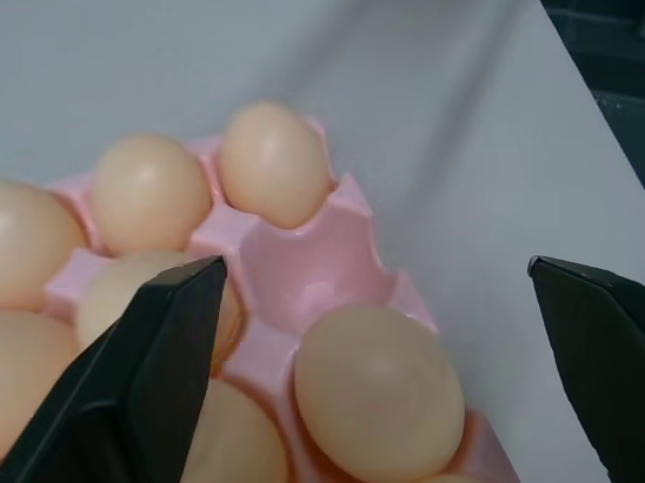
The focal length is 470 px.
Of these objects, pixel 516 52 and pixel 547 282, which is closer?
pixel 547 282

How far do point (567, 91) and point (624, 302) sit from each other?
0.695 ft

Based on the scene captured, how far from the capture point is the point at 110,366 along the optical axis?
0.207ft

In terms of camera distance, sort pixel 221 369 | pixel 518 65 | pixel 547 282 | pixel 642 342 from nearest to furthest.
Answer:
pixel 642 342 → pixel 547 282 → pixel 221 369 → pixel 518 65

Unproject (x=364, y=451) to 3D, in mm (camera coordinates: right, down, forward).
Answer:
(10, 48, 104)

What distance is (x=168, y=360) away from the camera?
70 millimetres

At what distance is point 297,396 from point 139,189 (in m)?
0.09

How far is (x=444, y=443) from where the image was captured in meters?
0.11

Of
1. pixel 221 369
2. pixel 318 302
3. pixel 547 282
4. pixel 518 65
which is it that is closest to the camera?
pixel 547 282

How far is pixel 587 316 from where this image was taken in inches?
3.17

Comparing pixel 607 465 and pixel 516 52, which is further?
pixel 516 52

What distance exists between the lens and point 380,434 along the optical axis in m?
0.10

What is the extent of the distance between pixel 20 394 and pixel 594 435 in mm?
123

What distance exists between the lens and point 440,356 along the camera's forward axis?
0.12 meters

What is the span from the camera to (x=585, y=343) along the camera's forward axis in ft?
0.27

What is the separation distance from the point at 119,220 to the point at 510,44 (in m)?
0.23

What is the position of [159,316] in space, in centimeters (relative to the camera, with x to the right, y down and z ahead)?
(-2.5, 1.2, 7.1)

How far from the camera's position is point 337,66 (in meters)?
0.26

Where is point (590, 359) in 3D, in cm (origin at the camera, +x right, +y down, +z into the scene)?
(4.7, 2.1, 7.9)

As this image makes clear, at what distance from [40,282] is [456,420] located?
131 mm

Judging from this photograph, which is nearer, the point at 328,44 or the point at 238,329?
the point at 238,329

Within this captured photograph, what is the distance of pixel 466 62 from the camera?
0.26 meters

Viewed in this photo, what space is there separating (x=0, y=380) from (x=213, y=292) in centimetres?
5.7
